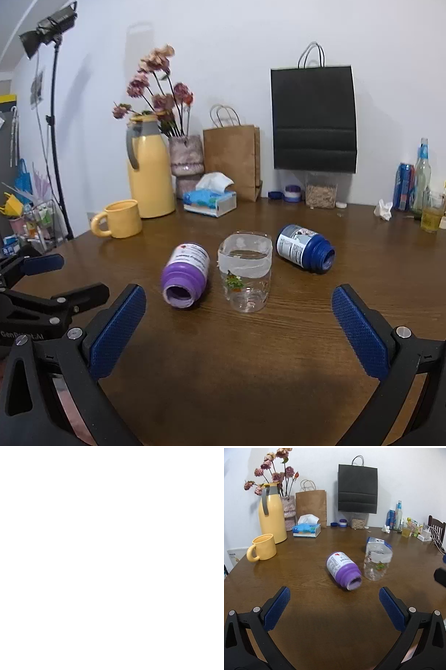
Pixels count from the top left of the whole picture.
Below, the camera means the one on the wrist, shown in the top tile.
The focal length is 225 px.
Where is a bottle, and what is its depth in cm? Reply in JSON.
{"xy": [185, 274], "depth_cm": 27.7}
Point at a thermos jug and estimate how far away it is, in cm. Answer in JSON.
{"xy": [149, 167], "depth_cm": 59.4}
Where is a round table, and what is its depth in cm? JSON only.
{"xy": [278, 355], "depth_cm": 21.3}
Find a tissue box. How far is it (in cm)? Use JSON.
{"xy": [209, 198], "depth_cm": 62.7}
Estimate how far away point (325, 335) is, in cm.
23.2
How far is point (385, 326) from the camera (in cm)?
6.9
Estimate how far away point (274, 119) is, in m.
0.621
